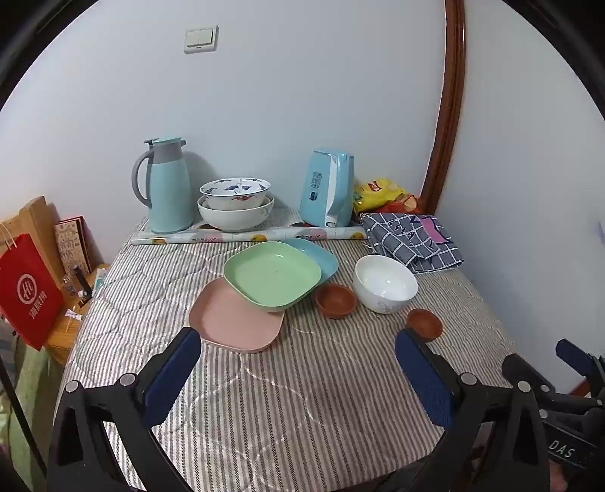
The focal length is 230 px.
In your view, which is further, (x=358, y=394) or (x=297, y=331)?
(x=297, y=331)

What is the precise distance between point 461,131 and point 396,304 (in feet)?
2.243

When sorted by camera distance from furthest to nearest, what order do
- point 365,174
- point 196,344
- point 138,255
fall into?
point 365,174
point 138,255
point 196,344

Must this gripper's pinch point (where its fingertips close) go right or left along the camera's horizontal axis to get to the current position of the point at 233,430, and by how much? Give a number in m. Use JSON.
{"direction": "left", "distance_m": 0.077}

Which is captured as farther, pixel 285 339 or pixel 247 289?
pixel 247 289

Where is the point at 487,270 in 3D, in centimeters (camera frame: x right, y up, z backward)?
(58.1, -2.1, -54.3)

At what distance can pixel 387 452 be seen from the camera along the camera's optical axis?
20.4 centimetres

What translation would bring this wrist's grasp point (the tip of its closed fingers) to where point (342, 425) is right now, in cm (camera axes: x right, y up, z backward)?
(5.5, -16.8, -10.5)

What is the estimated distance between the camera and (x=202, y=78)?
43.5 cm

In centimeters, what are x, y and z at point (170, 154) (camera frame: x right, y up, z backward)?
(-30.1, 25.5, -44.3)

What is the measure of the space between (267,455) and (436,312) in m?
0.400

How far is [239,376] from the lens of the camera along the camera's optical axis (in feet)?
0.918

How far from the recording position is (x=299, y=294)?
0.361 m

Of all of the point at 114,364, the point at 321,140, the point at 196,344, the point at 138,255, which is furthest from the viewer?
the point at 321,140

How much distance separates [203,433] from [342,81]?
823 millimetres

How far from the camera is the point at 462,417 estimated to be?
1.84 inches

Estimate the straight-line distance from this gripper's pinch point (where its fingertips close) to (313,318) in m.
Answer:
0.255

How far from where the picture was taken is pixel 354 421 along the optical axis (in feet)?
0.792

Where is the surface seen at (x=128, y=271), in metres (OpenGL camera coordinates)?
(-0.371, -0.018, -0.407)

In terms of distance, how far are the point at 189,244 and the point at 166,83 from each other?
465mm

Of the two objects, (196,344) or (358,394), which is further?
(358,394)

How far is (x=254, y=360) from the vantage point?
30.2cm

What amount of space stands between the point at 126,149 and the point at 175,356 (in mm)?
716

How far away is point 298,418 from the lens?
0.242 metres

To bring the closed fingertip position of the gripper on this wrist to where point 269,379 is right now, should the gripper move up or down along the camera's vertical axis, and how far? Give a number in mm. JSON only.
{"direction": "down", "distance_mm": 119}

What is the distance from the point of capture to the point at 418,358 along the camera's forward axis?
84mm
